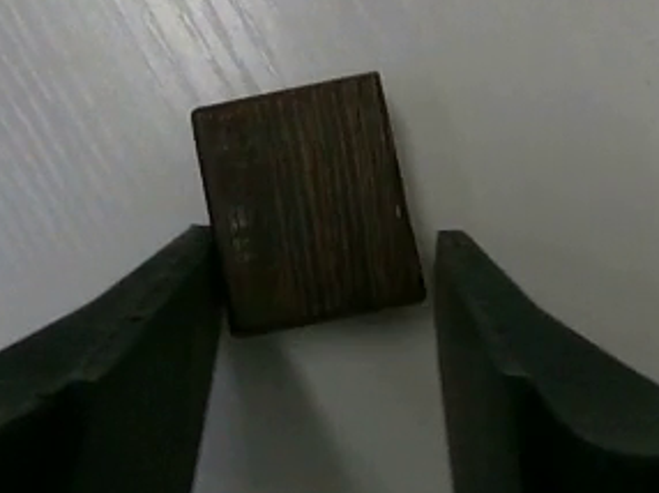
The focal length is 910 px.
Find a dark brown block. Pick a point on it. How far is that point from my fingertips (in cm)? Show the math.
Where the fingertips would meet: at (325, 250), depth ~ 14.9 cm
Dark brown block: at (303, 176), depth ~ 13.7 cm
Ahead = object depth - fingertip depth = 13.7 - 14.9 = -1.2 cm
Right of the fingertips ~ -0.3 cm
Down from the fingertips ~ -1.3 cm
Straight-line distance = sqrt(ahead**2 + right**2 + down**2) = sqrt((-1.2)**2 + (-0.3)**2 + (-1.3)**2) = 1.8 cm
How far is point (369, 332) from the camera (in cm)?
15.3
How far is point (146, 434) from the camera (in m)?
0.097
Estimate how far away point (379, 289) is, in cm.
13.7
